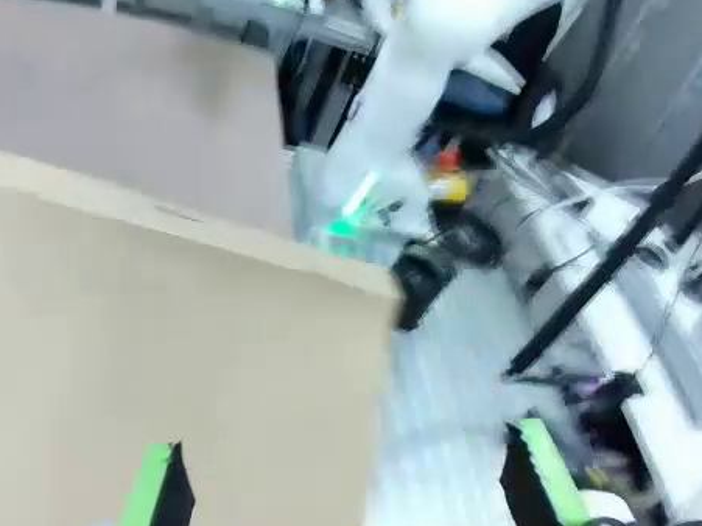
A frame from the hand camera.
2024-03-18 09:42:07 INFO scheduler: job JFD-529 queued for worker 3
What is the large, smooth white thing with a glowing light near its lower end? Probably a robot arm
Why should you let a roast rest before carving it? Resting helps the meat hold on to its juices when it is cut.
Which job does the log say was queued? JFD-529
Is it the case that point (x=473, y=195) lies farther from the camera than point (x=70, y=167)? Format: JSON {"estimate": true}
checking depth order, point (x=142, y=224) or point (x=369, y=21) nearer the camera? Format: JSON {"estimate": "point (x=142, y=224)"}
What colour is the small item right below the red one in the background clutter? Yellow
What's the distance between point (x=368, y=142) and the spot at (x=115, y=403)? [inches] No need to be exact. Format: JSON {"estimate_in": 27}
Let me know the depth of the spot at (x=115, y=403). [inches] No need to be exact. Format: JSON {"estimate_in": 9}
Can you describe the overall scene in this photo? This is a blurry, tilted view of a cluttered indoor workspace. A big tan surface fills much of the left side, and a white machine with a green glow stands behind it. Cables, a black pole and assorted items lie along the right, and green and black gripper fingers show at the bottom.
